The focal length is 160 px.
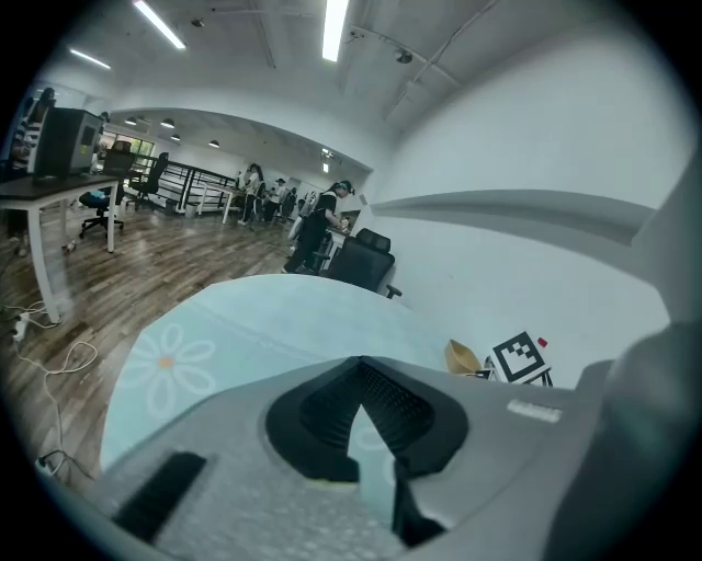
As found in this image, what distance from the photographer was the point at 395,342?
1.551ft

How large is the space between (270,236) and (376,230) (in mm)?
2616

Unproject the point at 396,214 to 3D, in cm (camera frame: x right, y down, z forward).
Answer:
(53.9, -84.0, 202.9)

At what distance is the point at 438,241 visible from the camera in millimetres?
1169

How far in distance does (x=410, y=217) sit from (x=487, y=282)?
1.169 metres

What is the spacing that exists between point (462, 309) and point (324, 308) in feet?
2.500

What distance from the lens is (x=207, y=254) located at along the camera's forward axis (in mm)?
1694

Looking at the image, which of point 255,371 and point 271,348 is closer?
point 255,371

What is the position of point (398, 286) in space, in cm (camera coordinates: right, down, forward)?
(39.9, 7.0, 147.7)

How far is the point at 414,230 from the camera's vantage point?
60.33 inches

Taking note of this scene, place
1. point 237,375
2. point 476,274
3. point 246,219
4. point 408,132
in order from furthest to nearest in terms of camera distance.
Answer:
point 246,219, point 408,132, point 476,274, point 237,375

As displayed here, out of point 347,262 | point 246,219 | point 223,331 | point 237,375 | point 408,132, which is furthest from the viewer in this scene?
point 246,219

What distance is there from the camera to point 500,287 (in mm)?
639

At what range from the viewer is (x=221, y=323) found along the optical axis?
0.826 feet

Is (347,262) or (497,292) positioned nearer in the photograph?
(497,292)

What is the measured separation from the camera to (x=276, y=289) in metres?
0.450

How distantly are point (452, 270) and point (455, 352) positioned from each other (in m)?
0.594

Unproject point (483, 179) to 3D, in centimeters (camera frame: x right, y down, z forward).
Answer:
(70.7, -55.2, 69.4)

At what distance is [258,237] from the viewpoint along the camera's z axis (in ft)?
10.424

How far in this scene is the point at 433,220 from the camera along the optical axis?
4.208ft

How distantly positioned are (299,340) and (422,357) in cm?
36.0

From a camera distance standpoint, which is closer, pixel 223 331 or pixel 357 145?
pixel 223 331

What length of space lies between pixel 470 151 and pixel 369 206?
222.1cm
